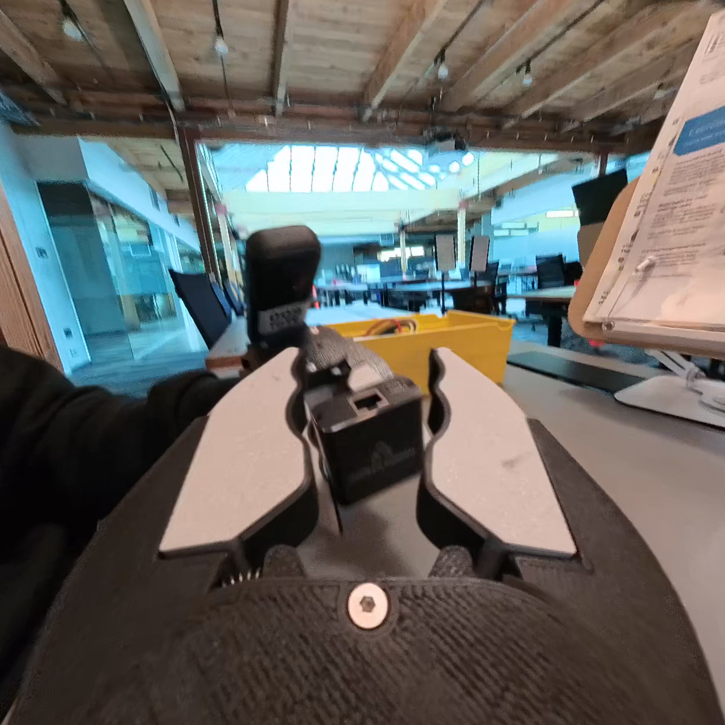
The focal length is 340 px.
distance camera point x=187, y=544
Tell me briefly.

Looks like 6 cm.

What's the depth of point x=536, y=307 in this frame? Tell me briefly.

Roughly 225 cm.

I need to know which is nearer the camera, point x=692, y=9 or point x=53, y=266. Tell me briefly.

It looks like point x=692, y=9 is nearer.

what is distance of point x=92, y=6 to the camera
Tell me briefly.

Point x=92, y=6 sits about 311 cm away.

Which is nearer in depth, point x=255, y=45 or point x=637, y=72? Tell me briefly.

Point x=255, y=45 is closest.

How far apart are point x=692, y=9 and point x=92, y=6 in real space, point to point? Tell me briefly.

The distance is about 555 cm.

